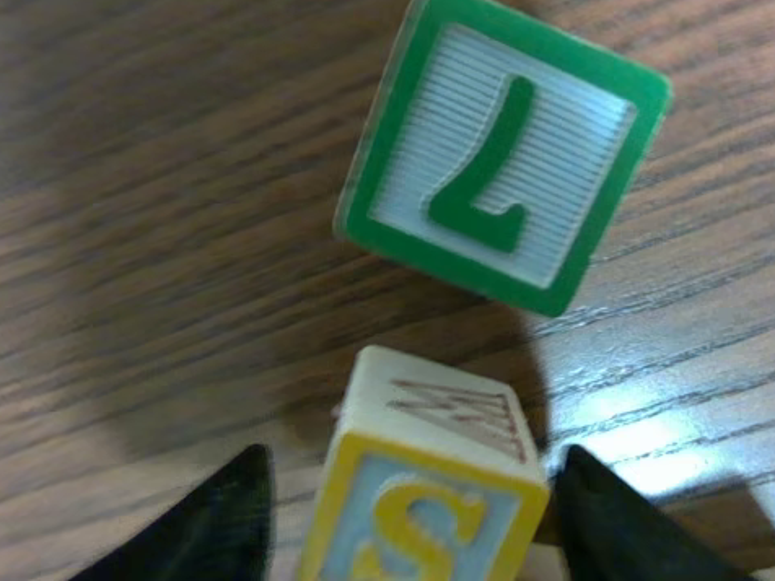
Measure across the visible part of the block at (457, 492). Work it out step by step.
Actual size ≈ 3.0 cm
Opposite edges: (328, 459), (541, 514)
Size in pixels = √((541 - 328)² + (514 - 459)²) = 220 px
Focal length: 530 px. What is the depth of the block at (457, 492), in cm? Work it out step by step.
Depth = focal length × actual size / size in pixels = 530 × 3.0 / 220 = 7.2 cm
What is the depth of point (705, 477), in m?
0.104
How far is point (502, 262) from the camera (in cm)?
6.3
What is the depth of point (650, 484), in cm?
10.5
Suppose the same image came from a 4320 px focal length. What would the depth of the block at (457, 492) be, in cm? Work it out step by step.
Depth = focal length × actual size / size in pixels = 4320 × 3.0 / 220 = 58.9 cm
